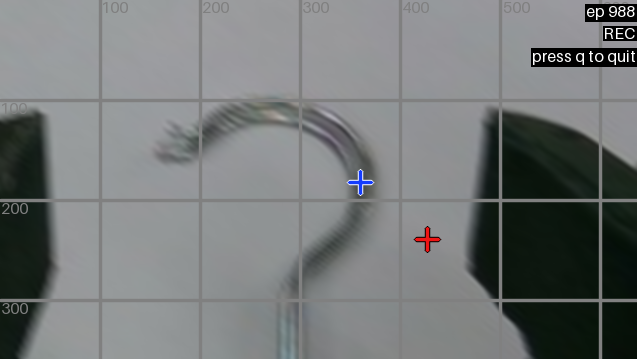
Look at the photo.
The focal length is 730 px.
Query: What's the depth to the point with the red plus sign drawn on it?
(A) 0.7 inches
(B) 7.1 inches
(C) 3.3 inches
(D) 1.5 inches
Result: (B)
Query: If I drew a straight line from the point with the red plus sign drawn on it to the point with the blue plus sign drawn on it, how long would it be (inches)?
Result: 0.8 inches.
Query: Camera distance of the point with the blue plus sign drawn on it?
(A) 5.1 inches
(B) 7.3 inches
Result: (B)
